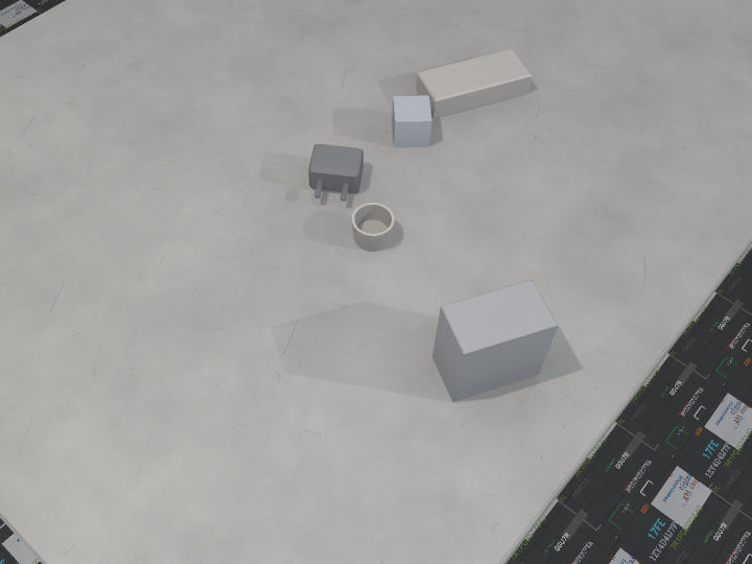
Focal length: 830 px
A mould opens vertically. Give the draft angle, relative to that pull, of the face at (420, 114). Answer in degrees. 90 deg
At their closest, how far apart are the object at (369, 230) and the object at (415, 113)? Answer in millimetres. 75 millimeters
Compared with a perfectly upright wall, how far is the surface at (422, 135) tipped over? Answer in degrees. 0 deg
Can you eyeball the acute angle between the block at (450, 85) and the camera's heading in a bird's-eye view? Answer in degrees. 66 deg
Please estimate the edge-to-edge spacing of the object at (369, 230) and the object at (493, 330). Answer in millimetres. 92 millimeters
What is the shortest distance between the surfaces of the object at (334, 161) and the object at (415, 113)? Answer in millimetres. 34 millimeters
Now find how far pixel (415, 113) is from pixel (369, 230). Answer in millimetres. 105 millimeters
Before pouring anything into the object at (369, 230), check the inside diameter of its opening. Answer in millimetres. 26 millimeters
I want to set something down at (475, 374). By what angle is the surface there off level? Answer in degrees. 90 deg
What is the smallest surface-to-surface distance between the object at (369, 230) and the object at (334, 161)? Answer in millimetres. 17 millimeters
